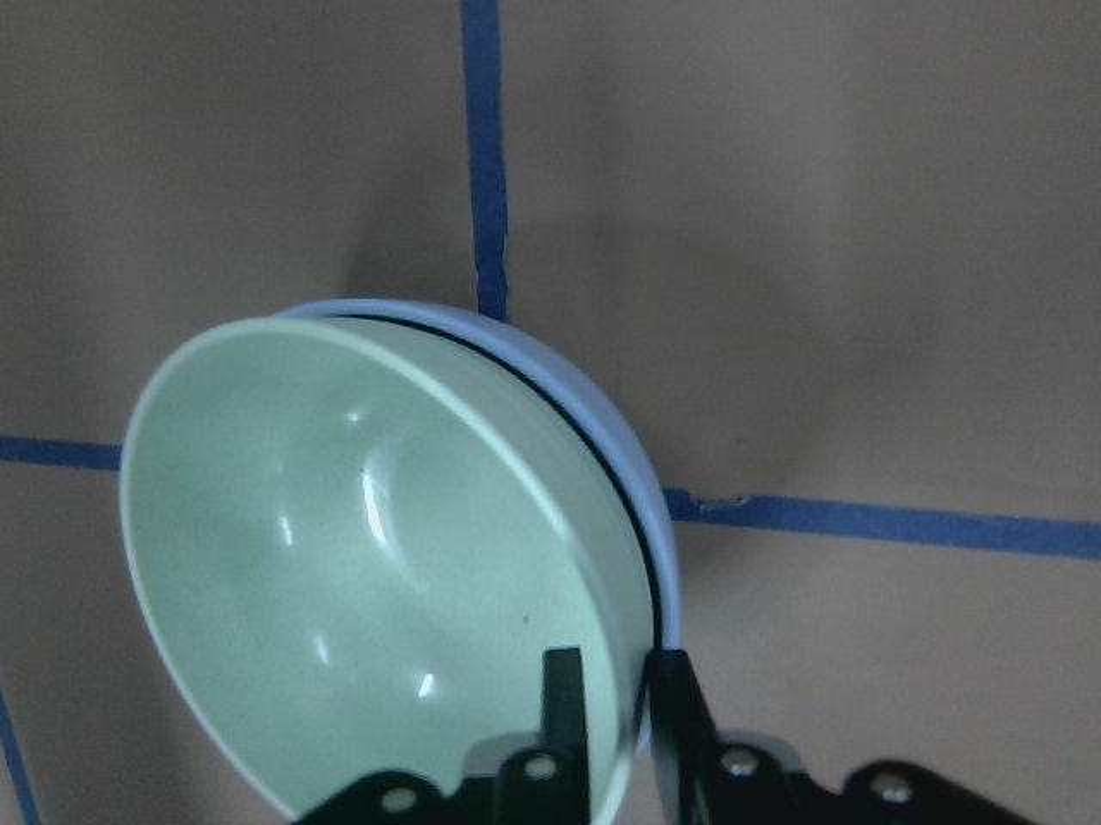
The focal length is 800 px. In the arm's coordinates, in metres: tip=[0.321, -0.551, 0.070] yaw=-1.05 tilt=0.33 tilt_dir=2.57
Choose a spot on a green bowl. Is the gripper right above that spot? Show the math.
Green bowl: at (369, 528)
Going straight down, the gripper lands at: (612, 700)
Gap right in the image: about -0.083 m
Gap up in the image: about 0.007 m
Image right, in the arm's axes = (cos(yaw), sin(yaw)) = (cos(-1.05), sin(-1.05)) = (0.498, -0.867)
Image up, in the arm's axes = (-sin(yaw), cos(yaw)) = (0.867, 0.498)
Move = gap right * image right + gap up * image up = -0.083 * (0.498, -0.867) + 0.007 * (0.867, 0.498) = (-0.035, 0.075) m
Target = tip + move = (0.321, -0.551) + (-0.035, 0.075) = (0.286, -0.476) m
Distance to move = sqrt((-0.035)^2 + 0.075^2) = 0.083 m
Lined up (within 0.02 m)? 0.083 >= 0.02, so no
